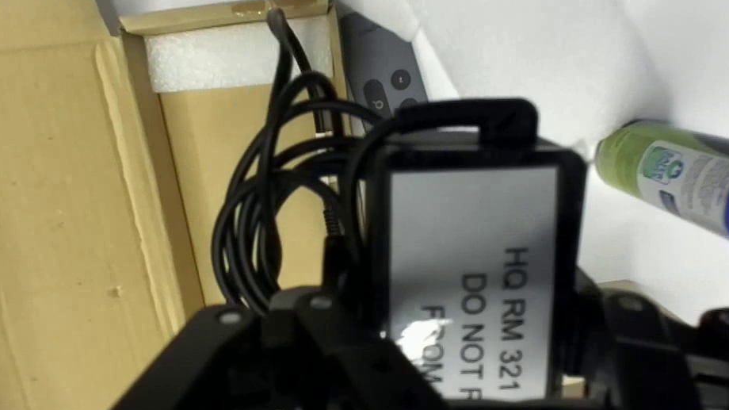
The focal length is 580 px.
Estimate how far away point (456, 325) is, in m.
0.138
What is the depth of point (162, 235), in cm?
35.6
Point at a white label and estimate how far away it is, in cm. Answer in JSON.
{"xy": [686, 178], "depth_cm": 31.0}
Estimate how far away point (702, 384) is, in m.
0.116
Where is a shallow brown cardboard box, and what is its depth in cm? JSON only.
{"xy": [59, 168], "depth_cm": 32.6}
